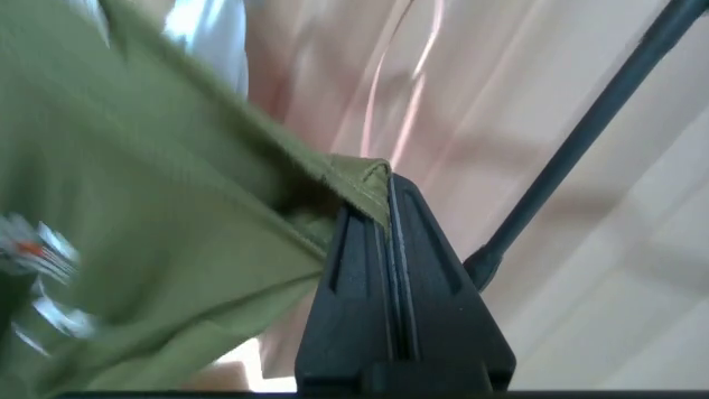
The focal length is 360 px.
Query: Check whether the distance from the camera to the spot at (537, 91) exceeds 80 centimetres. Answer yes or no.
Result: No.
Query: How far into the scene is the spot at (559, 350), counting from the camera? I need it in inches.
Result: Around 26.3 inches.
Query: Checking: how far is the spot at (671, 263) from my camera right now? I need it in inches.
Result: Around 21.9 inches.
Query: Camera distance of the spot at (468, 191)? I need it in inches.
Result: Around 23.9 inches.
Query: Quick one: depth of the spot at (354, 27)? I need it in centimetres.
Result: Around 55.3 centimetres.
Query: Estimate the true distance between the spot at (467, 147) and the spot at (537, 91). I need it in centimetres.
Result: Around 12.5 centimetres.
